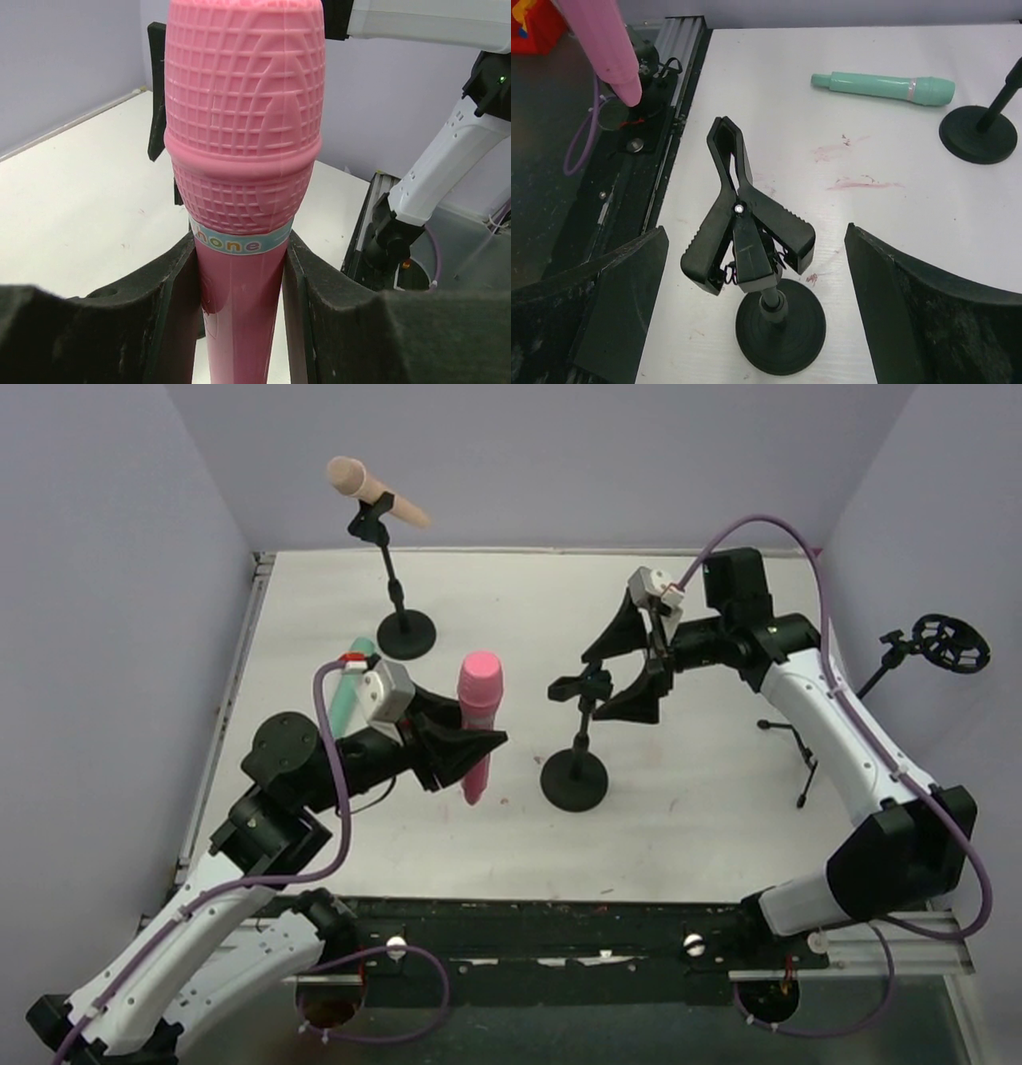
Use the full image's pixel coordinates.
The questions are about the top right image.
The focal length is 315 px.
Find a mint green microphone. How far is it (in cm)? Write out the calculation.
Position in the image: (882, 86)
Edges: (811, 84), (954, 93)
Apparent size = sqrt((954 - 811)**2 + (93 - 84)**2) = 143 px
True size ~ 23.5 cm
Distance = focal length * true size / apparent size = 315 * 23.5 / 143 = 51.8 cm
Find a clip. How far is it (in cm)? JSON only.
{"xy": [743, 228], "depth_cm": 12.3}
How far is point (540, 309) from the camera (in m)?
0.067
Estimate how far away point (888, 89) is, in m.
0.528
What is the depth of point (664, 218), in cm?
47.1
